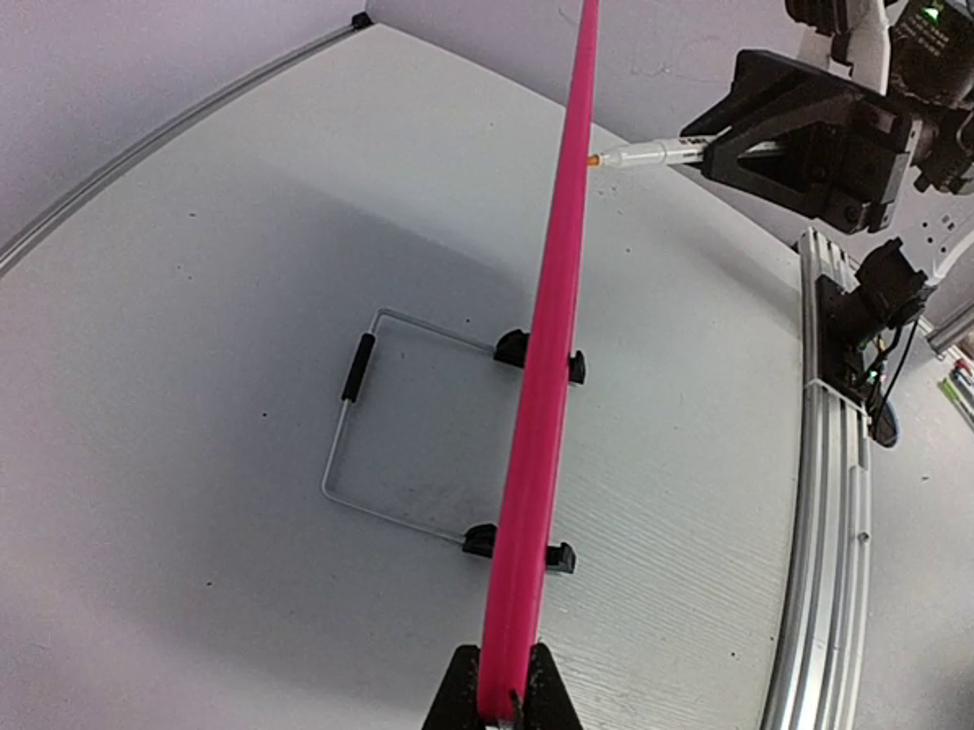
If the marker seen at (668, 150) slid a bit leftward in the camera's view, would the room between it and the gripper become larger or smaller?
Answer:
smaller
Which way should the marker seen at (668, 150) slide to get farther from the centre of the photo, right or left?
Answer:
right
